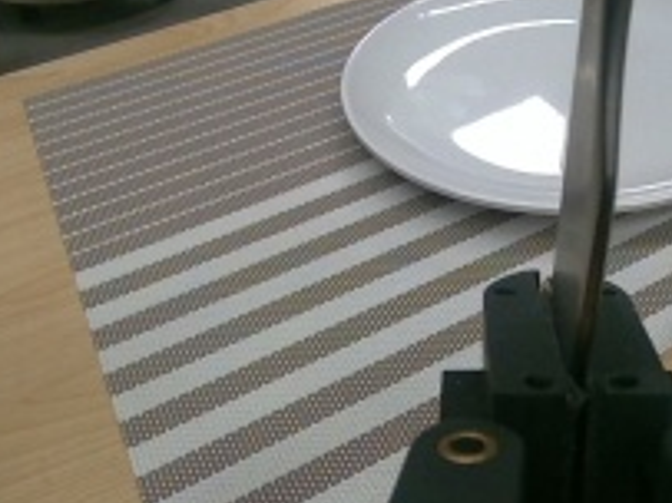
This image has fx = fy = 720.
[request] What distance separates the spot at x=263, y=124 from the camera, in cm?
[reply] 35.2 centimetres
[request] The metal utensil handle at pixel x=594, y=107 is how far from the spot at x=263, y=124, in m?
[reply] 0.287 metres
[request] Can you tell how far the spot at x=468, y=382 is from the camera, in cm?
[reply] 9.0 centimetres
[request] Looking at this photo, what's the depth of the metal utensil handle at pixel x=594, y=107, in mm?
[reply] 75 millimetres
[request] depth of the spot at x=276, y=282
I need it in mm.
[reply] 272 millimetres
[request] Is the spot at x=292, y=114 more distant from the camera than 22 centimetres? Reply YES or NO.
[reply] YES
